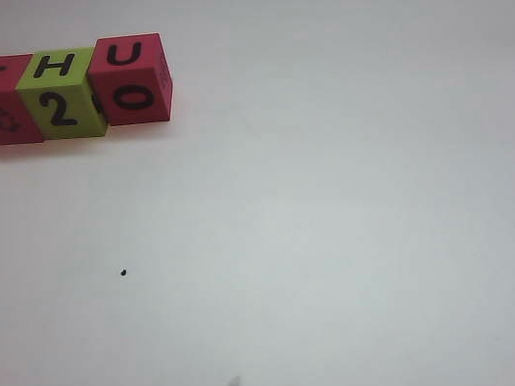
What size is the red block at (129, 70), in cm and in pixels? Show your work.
Actual span: about 6.7 cm
Edges: (126, 37), (134, 122)
Apparent span = sqrt((134 - 126)^2 + (122 - 37)^2) = 85 px
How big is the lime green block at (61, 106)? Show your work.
Actual span: about 6.7 cm
Edges: (52, 51), (67, 137)
Apparent span = sqrt((67 - 52)^2 + (137 - 51)^2) = 87 px
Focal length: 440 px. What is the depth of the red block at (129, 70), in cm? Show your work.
Depth = focal length * actual span / apparent span = 440 * 6.7 / 85 = 34.7 cm
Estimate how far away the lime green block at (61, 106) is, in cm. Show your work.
Depth = focal length * actual span / apparent span = 440 * 6.7 / 87 = 33.9 cm
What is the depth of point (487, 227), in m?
0.295
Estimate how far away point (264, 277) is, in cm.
27.9
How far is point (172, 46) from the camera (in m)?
0.452
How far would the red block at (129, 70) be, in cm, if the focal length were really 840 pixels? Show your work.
Depth = focal length * actual span / apparent span = 840 * 6.7 / 85 = 66.2 cm
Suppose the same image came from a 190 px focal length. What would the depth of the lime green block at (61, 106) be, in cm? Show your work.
Depth = focal length * actual span / apparent span = 190 * 6.7 / 87 = 14.6 cm
